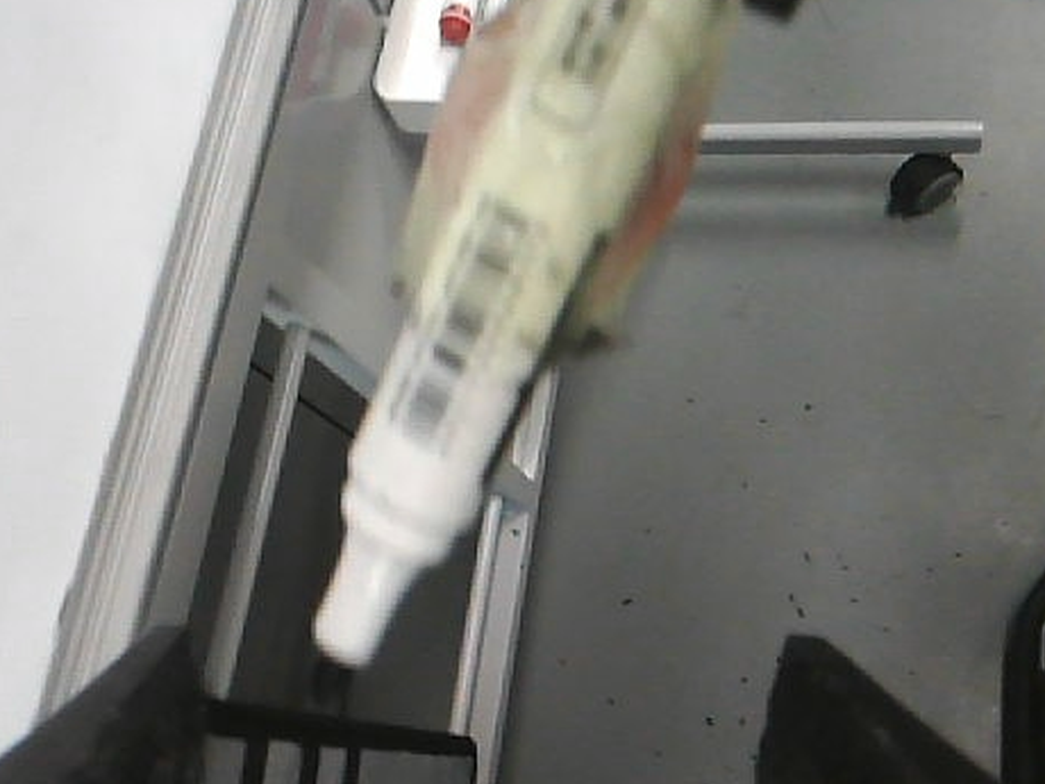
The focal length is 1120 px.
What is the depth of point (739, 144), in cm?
116.0
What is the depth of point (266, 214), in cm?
34.1
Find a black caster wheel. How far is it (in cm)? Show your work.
Pixel: (925, 178)
Endpoints: (924, 155), (924, 214)
Span in the image = 214 − 155 = 59 px
Actual span ≈ 5.7 cm
Depth = focal length × actual span / span in the image = 1120 × 5.7 / 59 = 108.2 cm
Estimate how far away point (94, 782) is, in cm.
8.5
